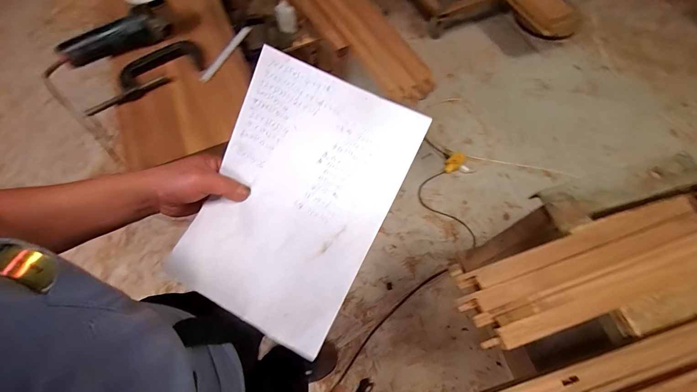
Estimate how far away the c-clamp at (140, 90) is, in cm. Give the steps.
Edge pixels: (83, 111), (204, 58)
True span ≈ 30.4 cm
Span in pixels = √((204 − 83)² + (111 − 58)²) = 132 px
Focal length ≈ 310 px
Distance from the camera = focal length × true span / span in pixels = 310 × 30.4 / 132 = 71.4 cm
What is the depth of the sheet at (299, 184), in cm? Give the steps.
Edge pixels: (348, 83), (240, 318)
True span ≈ 29.6 cm
Span in pixels = √((348 − 240)² + (318 − 83)²) = 259 px
Distance from the camera = focal length × true span / span in pixels = 310 × 29.6 / 259 = 35.4 cm
